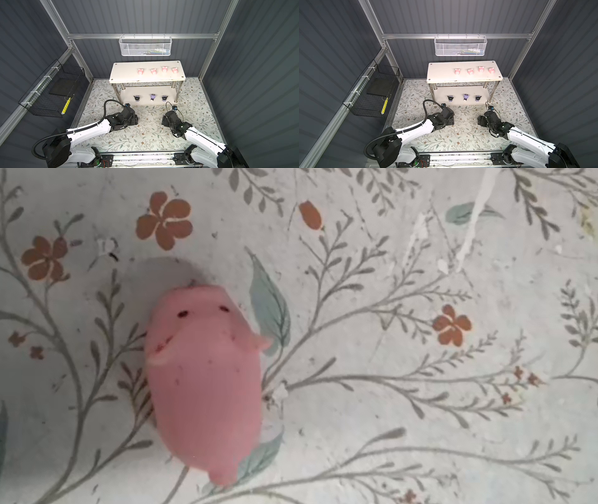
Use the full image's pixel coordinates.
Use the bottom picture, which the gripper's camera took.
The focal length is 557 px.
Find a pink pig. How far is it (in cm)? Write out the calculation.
Location: (205, 387)
Endpoints: (147, 380), (262, 389)
Span in the image = √((262 − 147)² + (389 − 380)²) = 115 px
Actual span ≈ 3.0 cm
Depth = focal length × actual span ÷ span in the image = 557 × 3.0 ÷ 115 = 14.5 cm
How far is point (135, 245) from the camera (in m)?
0.17
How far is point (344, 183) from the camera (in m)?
0.19
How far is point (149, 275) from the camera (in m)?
0.17
